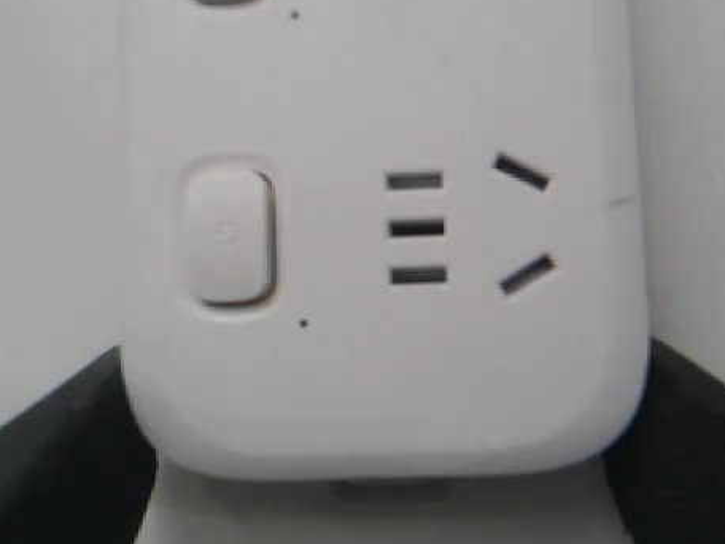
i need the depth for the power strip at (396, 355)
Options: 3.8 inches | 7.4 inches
3.8 inches
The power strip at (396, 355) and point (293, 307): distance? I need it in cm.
1.4 centimeters
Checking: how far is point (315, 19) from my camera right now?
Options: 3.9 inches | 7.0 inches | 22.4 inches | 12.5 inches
3.9 inches
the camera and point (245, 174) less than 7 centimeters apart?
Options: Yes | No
No
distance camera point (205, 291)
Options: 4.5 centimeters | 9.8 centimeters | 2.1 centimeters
9.8 centimeters
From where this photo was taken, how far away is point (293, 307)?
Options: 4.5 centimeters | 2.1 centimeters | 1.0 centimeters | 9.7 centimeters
9.7 centimeters
